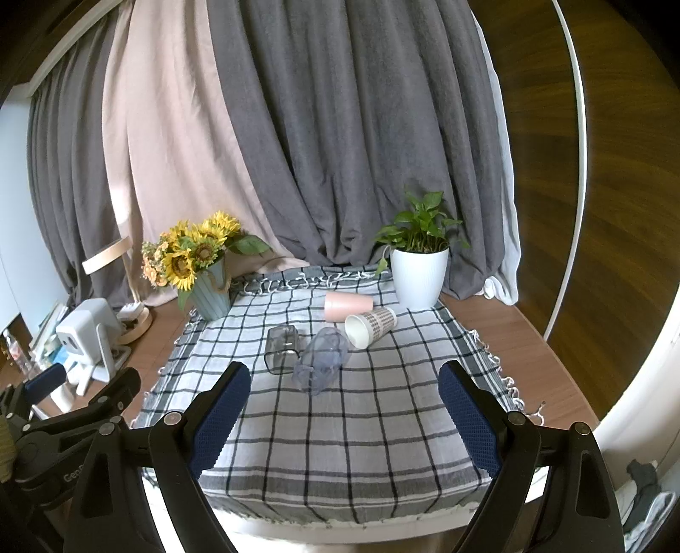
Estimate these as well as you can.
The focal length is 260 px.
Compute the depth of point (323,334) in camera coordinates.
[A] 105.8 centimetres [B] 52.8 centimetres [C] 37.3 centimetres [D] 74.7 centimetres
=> [B] 52.8 centimetres
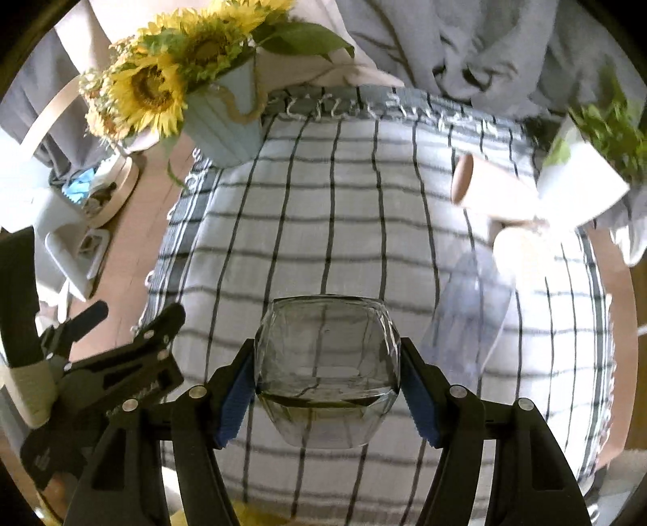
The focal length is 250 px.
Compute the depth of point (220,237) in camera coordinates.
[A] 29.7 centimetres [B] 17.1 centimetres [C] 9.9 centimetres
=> [A] 29.7 centimetres
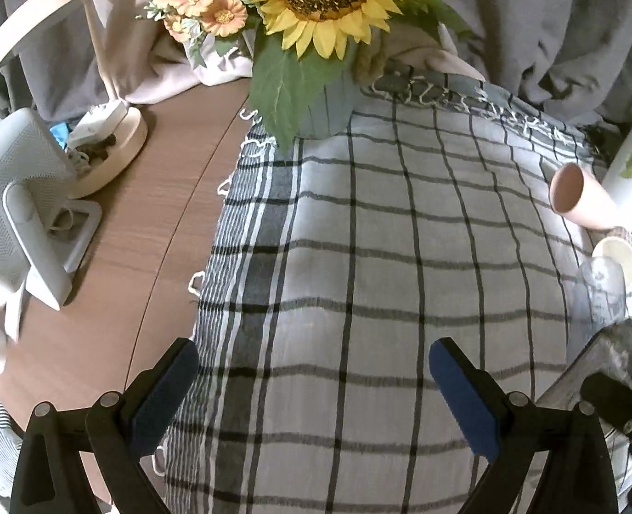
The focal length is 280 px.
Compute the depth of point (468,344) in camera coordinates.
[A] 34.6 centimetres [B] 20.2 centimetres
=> [B] 20.2 centimetres
